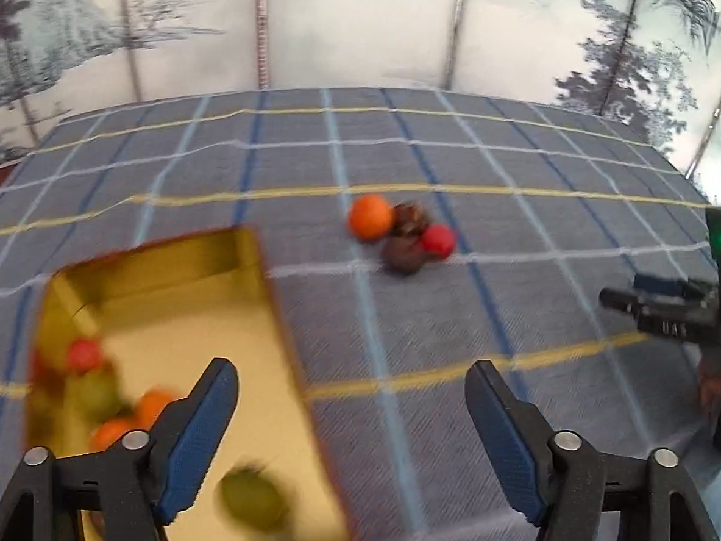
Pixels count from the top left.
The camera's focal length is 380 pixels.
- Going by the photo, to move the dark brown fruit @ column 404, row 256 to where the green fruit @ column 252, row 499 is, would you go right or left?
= left
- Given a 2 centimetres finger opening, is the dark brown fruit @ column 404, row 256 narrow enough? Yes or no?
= No.
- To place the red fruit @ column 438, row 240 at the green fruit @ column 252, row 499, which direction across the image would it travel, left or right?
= left
